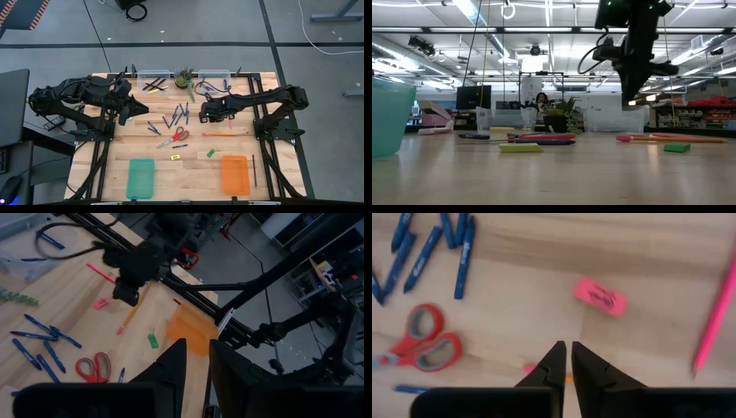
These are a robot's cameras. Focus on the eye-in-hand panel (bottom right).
Find which of the pink eraser @ column 600, row 296 and the pink stick @ column 713, row 321 is closer to the robot's fingertips. Answer: The pink eraser
